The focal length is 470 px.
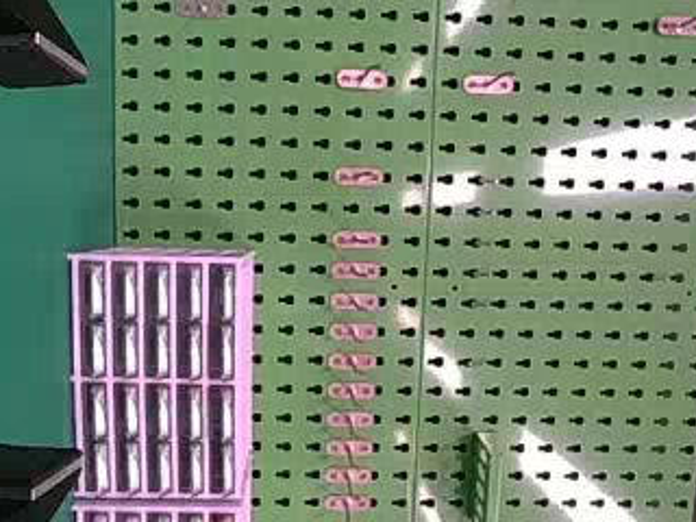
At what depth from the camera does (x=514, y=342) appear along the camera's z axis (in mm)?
801

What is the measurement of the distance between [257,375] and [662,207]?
2.357 feet

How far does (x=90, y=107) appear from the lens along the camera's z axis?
0.625 m

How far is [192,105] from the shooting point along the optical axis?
2.417 ft

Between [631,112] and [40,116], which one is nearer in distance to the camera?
[40,116]

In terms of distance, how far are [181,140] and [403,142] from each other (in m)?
0.348

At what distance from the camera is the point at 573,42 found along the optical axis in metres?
0.765

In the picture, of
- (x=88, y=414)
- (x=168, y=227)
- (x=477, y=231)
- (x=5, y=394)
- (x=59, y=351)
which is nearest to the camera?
(x=5, y=394)

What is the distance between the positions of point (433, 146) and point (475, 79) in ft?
0.400

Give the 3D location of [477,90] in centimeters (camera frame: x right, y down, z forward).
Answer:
(20.2, -26.8, 75.4)

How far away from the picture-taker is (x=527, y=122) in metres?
0.768

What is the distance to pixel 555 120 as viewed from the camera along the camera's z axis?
77.2 cm

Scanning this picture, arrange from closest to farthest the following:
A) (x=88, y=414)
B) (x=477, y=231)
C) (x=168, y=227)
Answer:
(x=88, y=414) < (x=168, y=227) < (x=477, y=231)

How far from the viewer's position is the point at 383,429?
0.792 metres

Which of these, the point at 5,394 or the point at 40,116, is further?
the point at 40,116

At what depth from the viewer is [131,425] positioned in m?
0.594

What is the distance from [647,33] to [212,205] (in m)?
0.739

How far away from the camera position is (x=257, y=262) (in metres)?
0.746

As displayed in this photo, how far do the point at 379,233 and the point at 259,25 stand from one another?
37.3 cm

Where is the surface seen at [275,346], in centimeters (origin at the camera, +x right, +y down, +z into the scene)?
(-12.0, 14.1, 76.2)

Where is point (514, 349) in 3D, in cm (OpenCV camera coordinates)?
(27.6, 14.7, 80.2)

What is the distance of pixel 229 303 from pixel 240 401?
0.485 feet

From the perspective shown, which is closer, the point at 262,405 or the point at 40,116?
the point at 40,116
